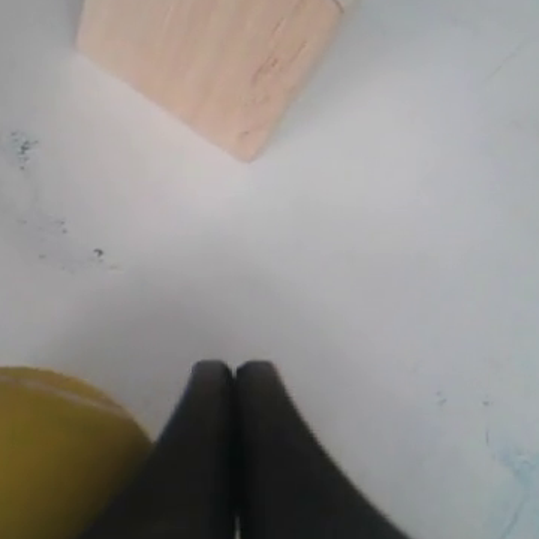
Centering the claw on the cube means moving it 0.001m left and 0.056m up.
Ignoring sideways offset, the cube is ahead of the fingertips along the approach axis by 0.083m.
